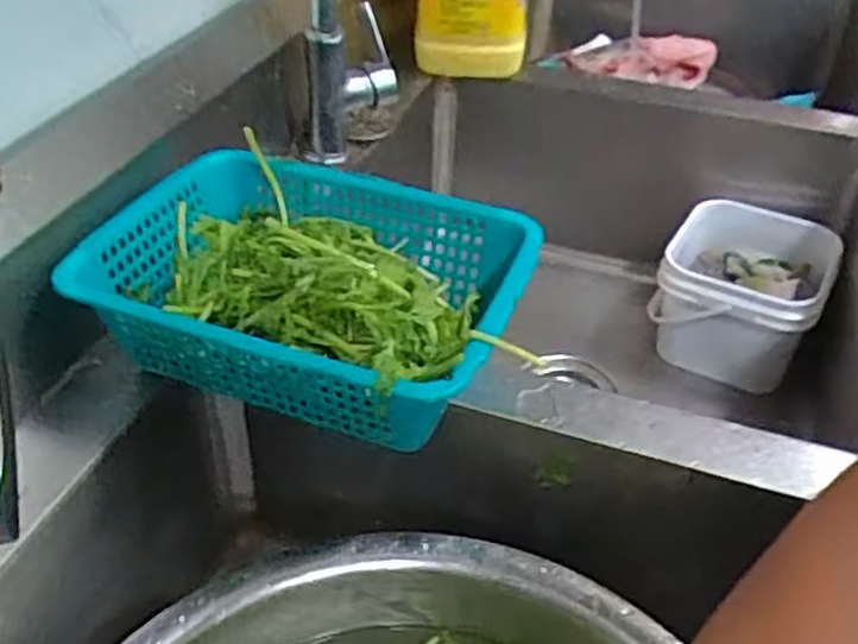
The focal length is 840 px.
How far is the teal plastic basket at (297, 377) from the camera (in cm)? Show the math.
Opposite edges: (94, 230), (491, 357)
True size ≈ 29.7 cm
Size in pixels = √((491 − 94)² + (357 − 230)²) = 417 px
Depth = focal length × true size / size in pixels = 840 × 29.7 / 417 = 59.8 cm
